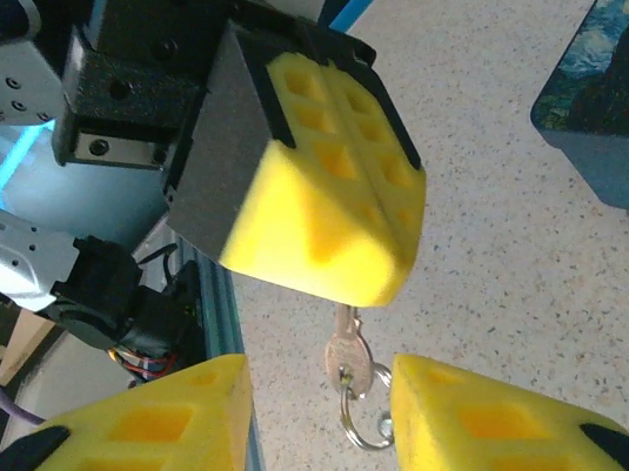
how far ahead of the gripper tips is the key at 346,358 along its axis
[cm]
1.6 centimetres
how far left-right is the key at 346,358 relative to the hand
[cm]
0.7 centimetres right
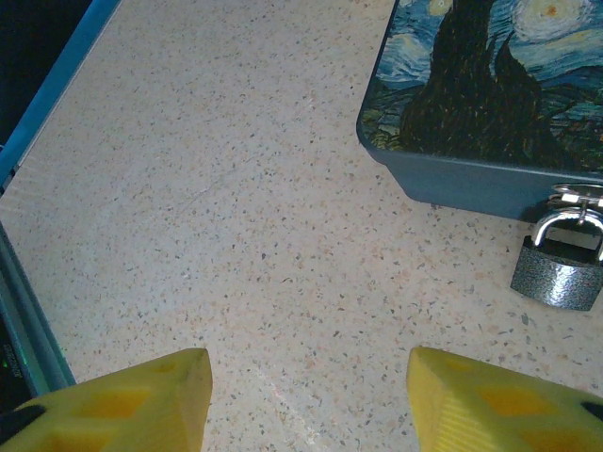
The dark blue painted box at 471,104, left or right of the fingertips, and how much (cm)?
6.0 centimetres right
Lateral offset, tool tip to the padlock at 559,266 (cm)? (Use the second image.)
10.3 centimetres right
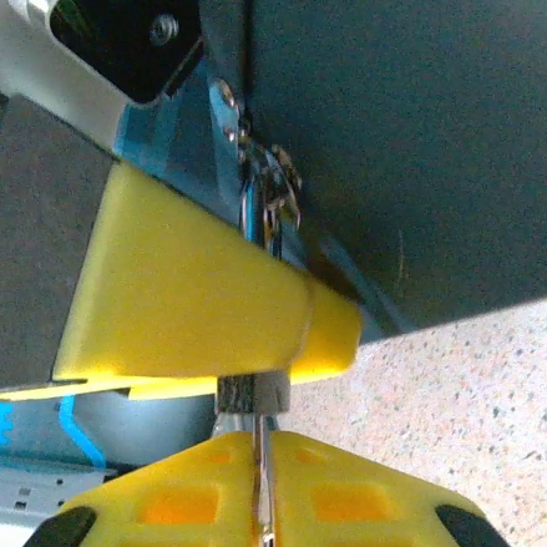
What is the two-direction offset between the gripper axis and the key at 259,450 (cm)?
0.1 centimetres left; 1.0 centimetres up
